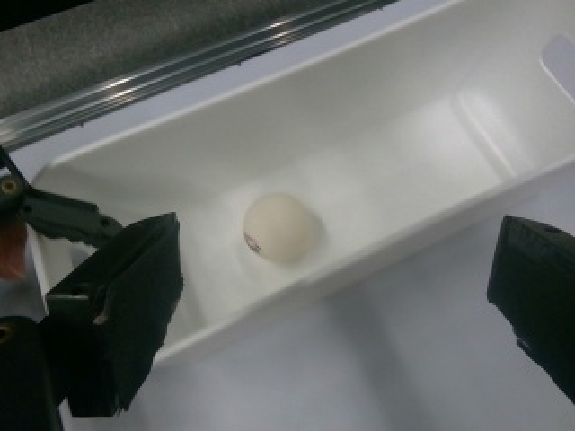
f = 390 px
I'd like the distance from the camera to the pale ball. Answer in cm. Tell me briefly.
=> Looks like 25.2 centimeters.
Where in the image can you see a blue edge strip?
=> I can't tell, because I don't see any blue edge strip.
